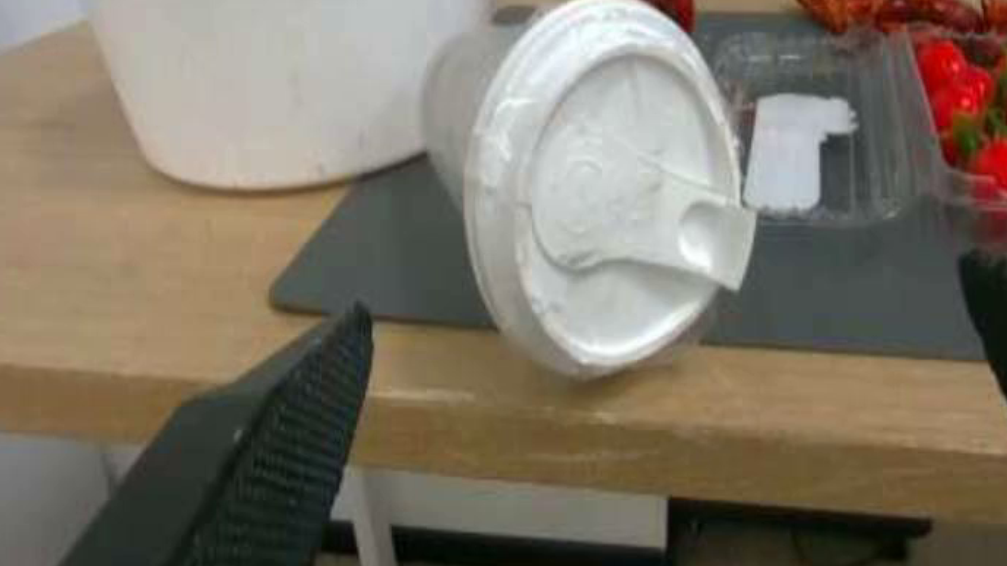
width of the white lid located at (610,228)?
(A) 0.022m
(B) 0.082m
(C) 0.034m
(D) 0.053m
(B) 0.082m
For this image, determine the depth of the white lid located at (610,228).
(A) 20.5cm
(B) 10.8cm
(A) 20.5cm
